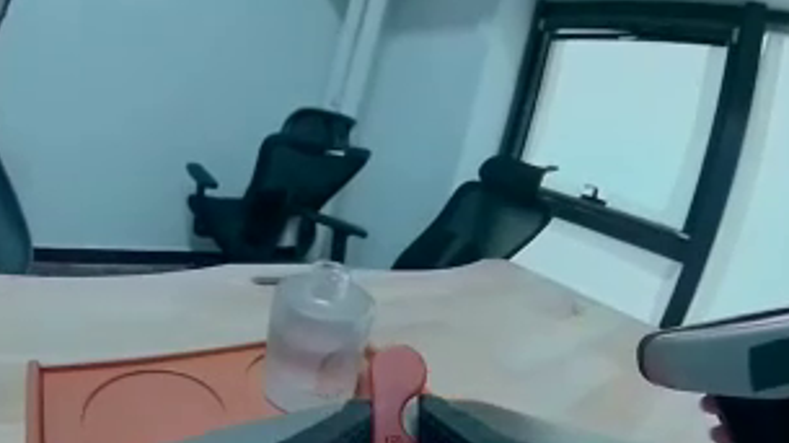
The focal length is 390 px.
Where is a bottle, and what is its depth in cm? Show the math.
Location: (322, 312)
Edge pixels: (271, 331), (366, 343)
Size in pixels = √((366 - 271)² + (343 - 331)²) = 96 px
True size ≈ 5.8 cm
Depth = focal length · true size / size in pixels = 390 · 5.8 / 96 = 23.6 cm
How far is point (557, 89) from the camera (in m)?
1.622
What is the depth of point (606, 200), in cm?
142.9
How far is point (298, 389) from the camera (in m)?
0.225
